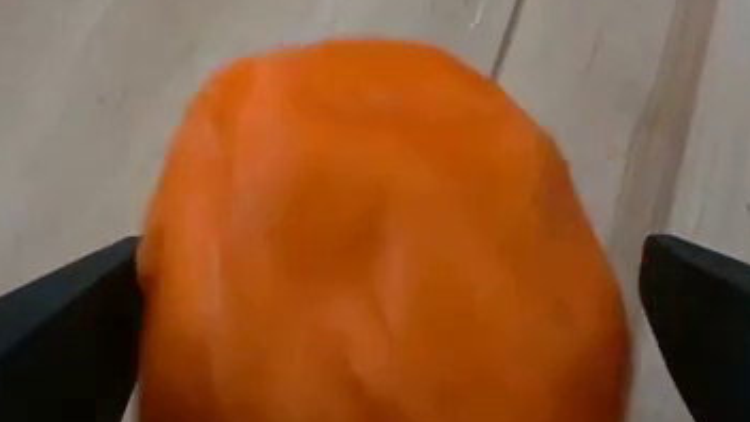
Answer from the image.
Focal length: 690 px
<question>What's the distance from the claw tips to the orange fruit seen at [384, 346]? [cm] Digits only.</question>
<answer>3.6</answer>
